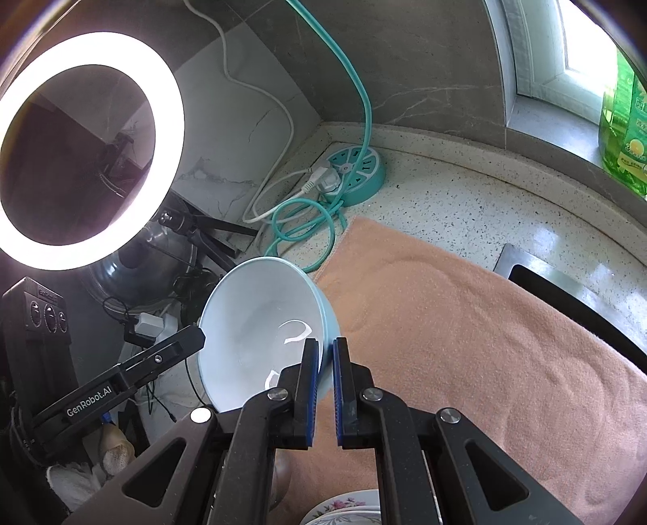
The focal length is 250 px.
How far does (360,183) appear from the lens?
1.127 feet

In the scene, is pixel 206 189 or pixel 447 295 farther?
pixel 206 189

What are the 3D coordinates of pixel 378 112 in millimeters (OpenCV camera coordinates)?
(85, -270, 327)

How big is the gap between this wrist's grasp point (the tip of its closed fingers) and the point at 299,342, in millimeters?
38

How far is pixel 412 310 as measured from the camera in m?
0.237

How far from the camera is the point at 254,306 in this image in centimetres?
17.9

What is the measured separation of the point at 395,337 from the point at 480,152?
265 millimetres

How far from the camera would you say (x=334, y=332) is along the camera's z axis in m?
0.130

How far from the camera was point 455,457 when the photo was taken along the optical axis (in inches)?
1.87

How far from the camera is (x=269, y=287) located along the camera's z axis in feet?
0.558

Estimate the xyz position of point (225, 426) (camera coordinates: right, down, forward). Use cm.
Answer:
(-3.2, 4.6, 6.5)

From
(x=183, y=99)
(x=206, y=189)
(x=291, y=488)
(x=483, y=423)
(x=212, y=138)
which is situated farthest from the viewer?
(x=206, y=189)

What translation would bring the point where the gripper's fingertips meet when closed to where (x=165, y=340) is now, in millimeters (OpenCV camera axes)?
(-108, 3, 11)

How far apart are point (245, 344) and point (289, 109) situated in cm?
41.6

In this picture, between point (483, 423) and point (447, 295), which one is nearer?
point (483, 423)

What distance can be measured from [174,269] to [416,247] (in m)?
0.493

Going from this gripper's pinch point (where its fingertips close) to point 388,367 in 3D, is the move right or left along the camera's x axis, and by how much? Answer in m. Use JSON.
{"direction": "right", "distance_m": 0.061}

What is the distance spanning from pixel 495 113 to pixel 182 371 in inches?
26.34

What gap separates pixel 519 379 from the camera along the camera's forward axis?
0.160 meters

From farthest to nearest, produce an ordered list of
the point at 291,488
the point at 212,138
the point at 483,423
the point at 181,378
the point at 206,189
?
the point at 181,378 > the point at 206,189 > the point at 212,138 > the point at 291,488 > the point at 483,423

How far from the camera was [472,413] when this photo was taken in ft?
0.559

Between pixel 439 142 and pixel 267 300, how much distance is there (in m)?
0.318

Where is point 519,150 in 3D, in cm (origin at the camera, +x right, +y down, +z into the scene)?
(24.4, -16.3, 20.8)

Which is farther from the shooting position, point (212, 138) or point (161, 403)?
point (161, 403)

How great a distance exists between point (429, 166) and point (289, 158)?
25.4 cm

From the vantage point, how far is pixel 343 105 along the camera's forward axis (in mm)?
359

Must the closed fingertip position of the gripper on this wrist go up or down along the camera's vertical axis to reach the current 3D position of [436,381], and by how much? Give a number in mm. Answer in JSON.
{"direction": "down", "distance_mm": 56}
